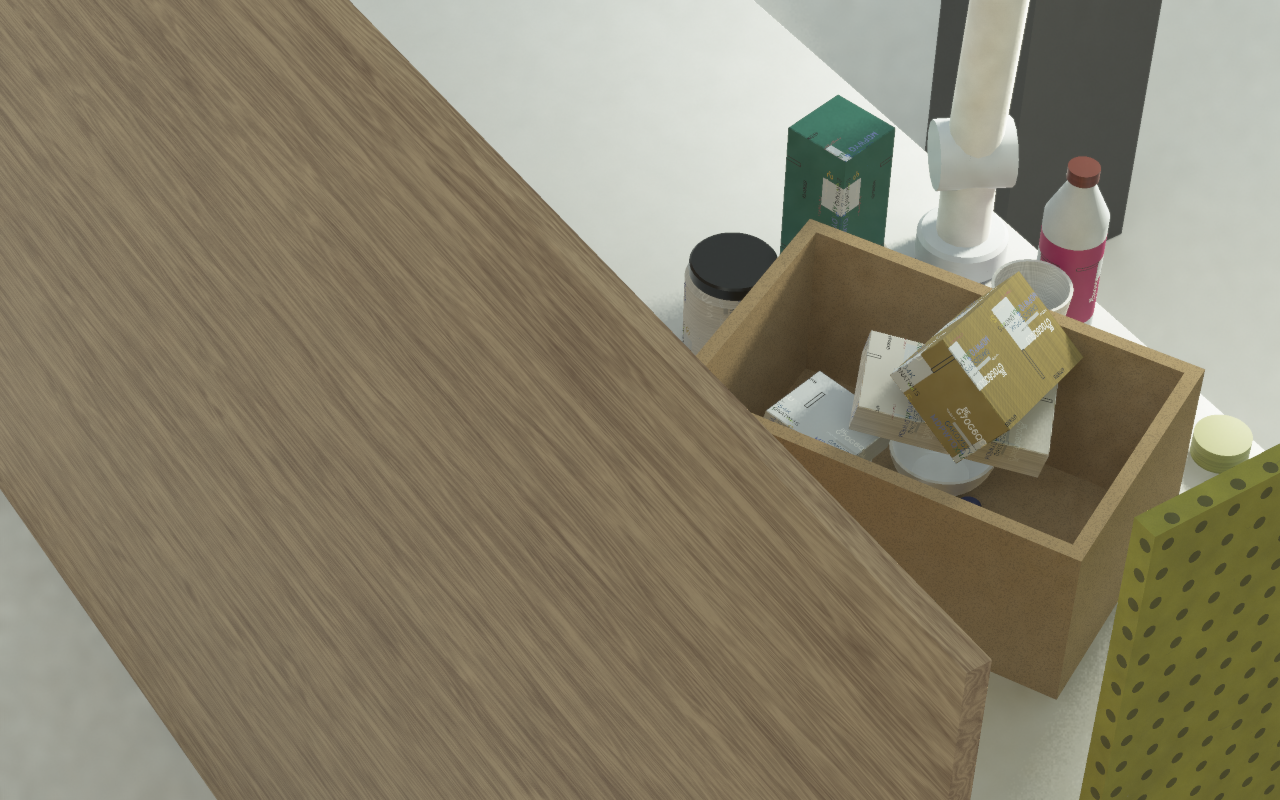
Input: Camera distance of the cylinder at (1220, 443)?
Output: 2.63 metres
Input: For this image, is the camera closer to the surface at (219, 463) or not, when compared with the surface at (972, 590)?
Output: No
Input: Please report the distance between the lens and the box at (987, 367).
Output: 2.42 metres
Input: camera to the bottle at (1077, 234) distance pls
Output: 2.67 metres
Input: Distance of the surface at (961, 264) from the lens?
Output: 2.79 metres
